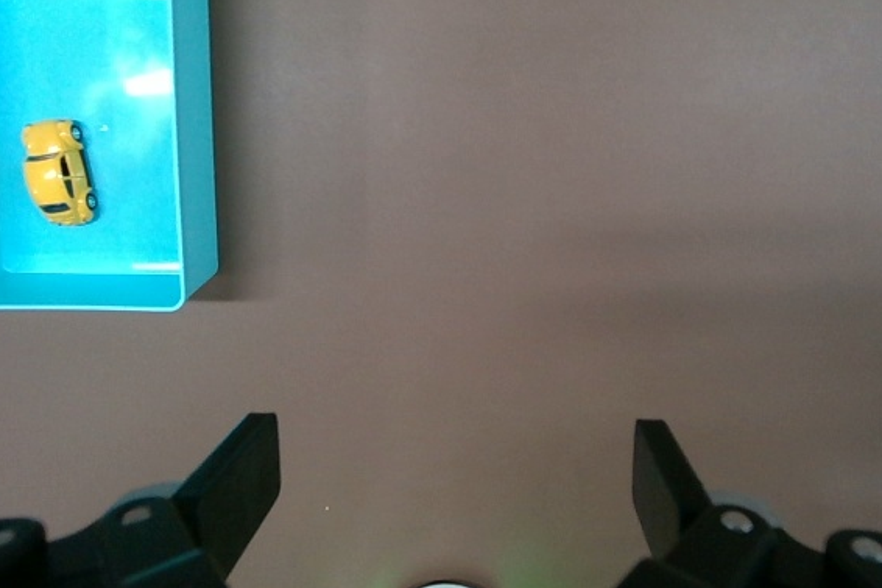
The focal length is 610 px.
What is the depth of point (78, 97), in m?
0.609
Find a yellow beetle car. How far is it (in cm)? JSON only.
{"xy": [56, 172], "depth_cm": 58.0}
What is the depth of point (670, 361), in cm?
67.9
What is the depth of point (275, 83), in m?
0.614
